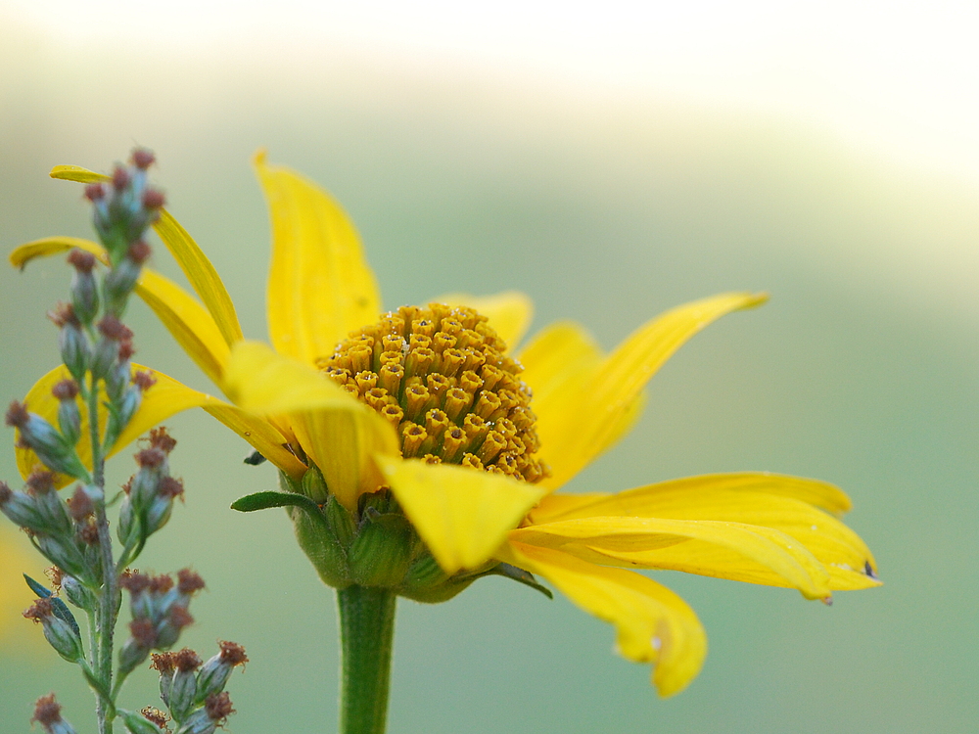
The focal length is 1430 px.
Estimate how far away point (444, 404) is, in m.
0.098
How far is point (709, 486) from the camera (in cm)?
10.5
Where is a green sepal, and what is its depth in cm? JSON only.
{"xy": [273, 501], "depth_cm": 8.7}
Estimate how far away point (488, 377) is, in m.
0.101
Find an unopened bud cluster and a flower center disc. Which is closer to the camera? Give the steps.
Unopened bud cluster: pixel (149, 492), depth ≈ 7.6 cm
Flower center disc: pixel (442, 388), depth ≈ 9.8 cm
Compare the depths: 7.6 < 9.8
Closer to the camera: unopened bud cluster
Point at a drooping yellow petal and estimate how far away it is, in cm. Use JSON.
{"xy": [686, 549], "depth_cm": 9.2}
